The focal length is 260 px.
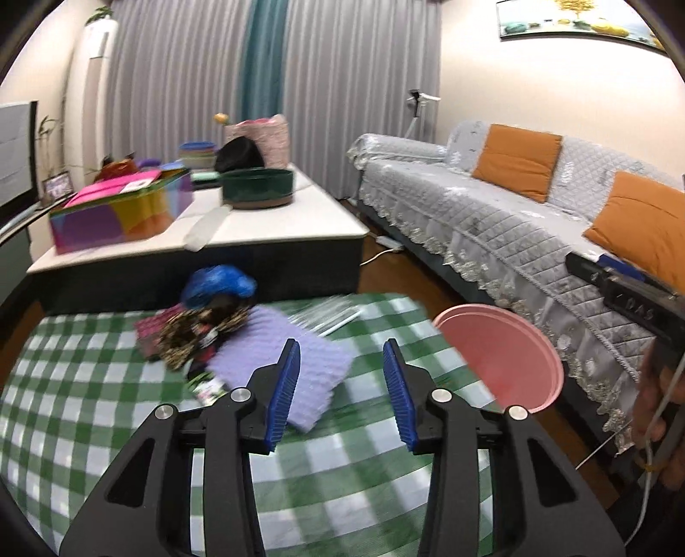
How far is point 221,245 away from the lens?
29.9 centimetres

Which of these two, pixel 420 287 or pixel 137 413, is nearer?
pixel 137 413

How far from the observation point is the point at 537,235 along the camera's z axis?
556mm

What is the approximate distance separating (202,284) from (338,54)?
7.448 ft

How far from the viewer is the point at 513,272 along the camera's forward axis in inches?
25.30

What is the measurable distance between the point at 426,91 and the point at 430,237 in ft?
6.05

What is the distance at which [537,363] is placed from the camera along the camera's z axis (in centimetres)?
37.0

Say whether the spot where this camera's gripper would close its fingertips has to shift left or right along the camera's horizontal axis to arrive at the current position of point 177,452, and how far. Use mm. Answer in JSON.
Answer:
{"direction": "left", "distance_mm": 47}

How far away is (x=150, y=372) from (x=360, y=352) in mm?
253

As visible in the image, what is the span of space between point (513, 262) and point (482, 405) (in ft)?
1.85

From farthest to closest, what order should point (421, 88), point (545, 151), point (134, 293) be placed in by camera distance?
1. point (421, 88)
2. point (545, 151)
3. point (134, 293)

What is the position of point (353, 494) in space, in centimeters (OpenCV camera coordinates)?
(0.9, 16.9, 15.7)

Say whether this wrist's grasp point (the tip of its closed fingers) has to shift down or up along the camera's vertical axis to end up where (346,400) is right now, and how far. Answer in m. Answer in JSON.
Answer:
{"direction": "down", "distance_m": 0.084}

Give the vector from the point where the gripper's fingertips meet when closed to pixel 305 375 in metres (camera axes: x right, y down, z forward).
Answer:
(-0.033, 0.050, 0.090)

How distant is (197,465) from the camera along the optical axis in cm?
15.6

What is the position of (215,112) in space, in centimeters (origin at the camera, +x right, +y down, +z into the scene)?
(-97.1, -127.4, 155.1)

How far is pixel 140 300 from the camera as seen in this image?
0.29m

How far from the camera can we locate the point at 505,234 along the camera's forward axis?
66.4 centimetres

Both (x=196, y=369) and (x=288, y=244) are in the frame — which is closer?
(x=196, y=369)

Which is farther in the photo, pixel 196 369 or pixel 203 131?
pixel 203 131

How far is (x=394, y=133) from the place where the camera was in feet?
6.80

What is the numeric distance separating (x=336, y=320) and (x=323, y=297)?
0.167 ft

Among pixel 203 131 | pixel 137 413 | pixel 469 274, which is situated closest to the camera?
pixel 137 413

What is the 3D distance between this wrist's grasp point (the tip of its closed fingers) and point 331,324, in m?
0.21

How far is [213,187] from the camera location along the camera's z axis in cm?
61.1

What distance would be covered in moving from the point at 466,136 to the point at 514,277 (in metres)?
1.42

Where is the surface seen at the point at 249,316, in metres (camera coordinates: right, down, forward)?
(-0.102, 0.041, 0.276)
